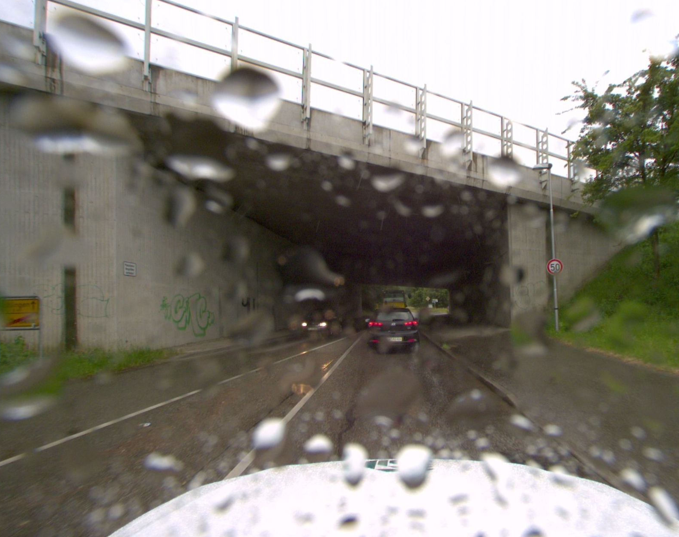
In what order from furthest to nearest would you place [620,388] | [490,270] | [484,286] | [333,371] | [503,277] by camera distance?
1. [484,286]
2. [490,270]
3. [503,277]
4. [333,371]
5. [620,388]

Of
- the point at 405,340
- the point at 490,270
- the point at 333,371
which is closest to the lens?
the point at 333,371

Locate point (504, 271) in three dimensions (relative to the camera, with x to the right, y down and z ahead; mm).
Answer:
(9111, 151, 21950)

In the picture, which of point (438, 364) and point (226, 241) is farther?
point (226, 241)

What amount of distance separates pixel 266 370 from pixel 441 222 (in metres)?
17.4

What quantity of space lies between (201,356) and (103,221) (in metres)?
5.13

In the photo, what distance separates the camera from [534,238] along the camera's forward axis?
69.8 ft

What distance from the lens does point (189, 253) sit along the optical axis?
18102mm

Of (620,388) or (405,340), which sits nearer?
(620,388)

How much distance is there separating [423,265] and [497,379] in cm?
3993

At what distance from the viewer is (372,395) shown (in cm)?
1205

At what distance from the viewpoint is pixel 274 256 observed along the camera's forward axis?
2785 centimetres

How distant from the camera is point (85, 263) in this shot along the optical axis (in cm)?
1373

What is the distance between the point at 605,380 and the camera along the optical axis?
257 inches

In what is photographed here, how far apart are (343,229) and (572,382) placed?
2262 centimetres

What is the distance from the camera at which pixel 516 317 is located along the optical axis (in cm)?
2017

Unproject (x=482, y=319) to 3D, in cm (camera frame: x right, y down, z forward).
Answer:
(1098, 386, 3036)

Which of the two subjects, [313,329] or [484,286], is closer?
[313,329]

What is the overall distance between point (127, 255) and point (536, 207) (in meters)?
19.0

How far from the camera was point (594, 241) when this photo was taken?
23100mm

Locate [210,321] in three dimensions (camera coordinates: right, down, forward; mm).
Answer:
(-5616, 2379, 19361)

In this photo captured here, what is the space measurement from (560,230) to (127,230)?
20.6 m

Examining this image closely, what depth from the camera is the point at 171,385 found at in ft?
28.4
